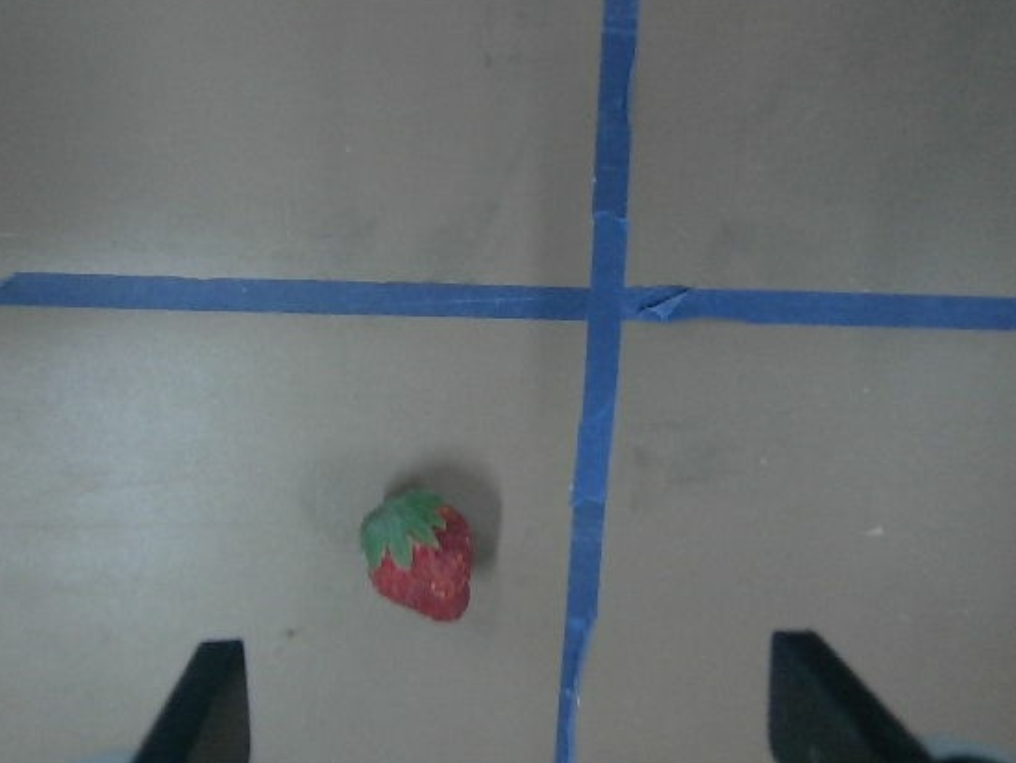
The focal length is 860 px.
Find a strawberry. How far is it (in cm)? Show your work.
Location: (417, 539)
Edge pixels: (417, 489), (417, 610)
Size in the image = 610 − 489 = 121 px
Physical size ≈ 3.4 cm
Distance = focal length × physical size / size in the image = 860 × 3.4 / 121 = 24.2 cm
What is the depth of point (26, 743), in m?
0.282
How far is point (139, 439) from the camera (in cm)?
26.1
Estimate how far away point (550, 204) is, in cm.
24.7
